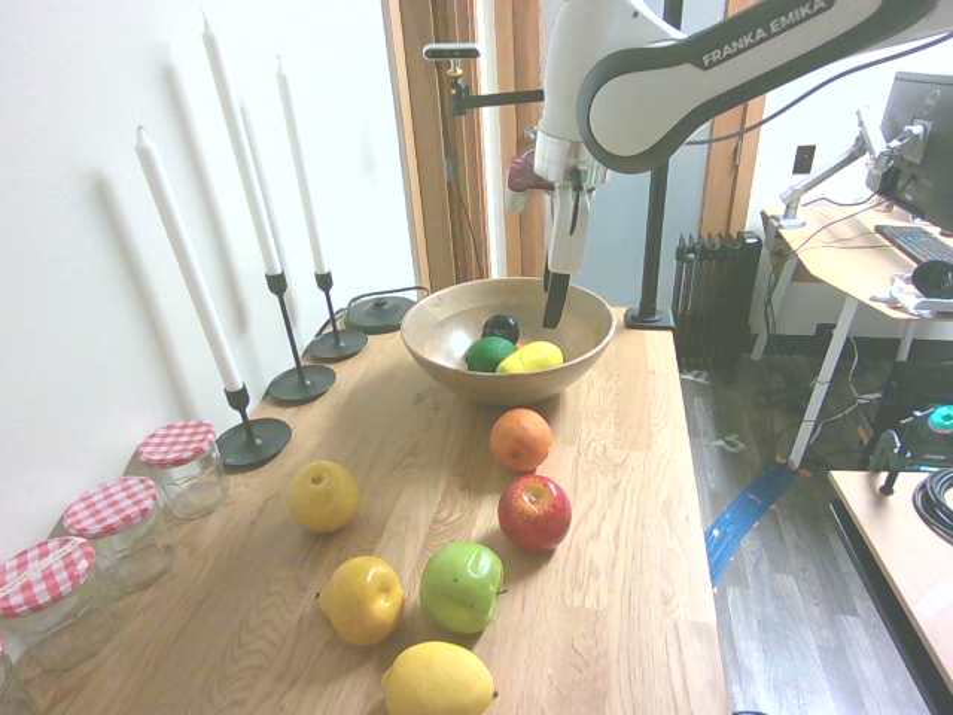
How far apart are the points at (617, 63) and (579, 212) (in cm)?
15.1
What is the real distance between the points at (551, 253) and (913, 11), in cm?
32.9
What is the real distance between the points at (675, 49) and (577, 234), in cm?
19.2
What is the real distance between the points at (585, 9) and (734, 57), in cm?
17.0
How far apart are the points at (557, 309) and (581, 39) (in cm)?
28.5
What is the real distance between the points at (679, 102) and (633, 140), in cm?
4.3
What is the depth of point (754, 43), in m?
0.42
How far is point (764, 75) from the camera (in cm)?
42.6
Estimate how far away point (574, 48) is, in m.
0.55
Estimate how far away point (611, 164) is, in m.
0.51
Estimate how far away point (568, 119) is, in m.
0.59
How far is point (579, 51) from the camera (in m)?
0.55
